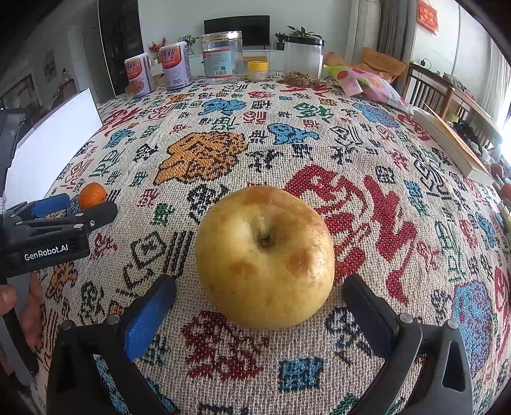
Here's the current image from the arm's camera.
(1) Please work out how wide the yellow apple is. Give it in cm.
Solution: 6.2 centimeters
